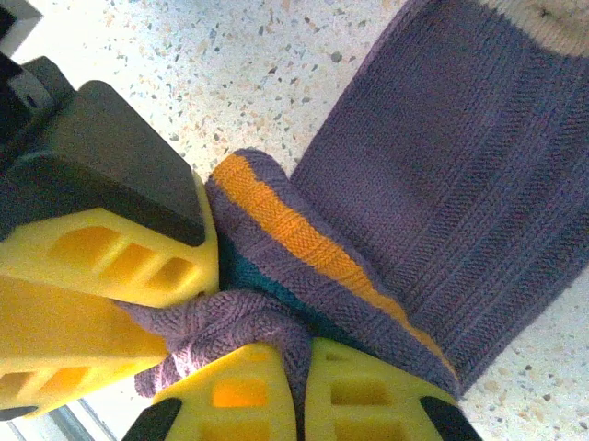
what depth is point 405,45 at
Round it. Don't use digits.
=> Ten centimetres
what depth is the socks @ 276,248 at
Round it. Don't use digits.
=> Nine centimetres
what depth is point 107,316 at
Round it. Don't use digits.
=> Ten centimetres
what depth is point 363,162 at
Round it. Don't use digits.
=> Eleven centimetres
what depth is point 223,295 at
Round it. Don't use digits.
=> Nine centimetres
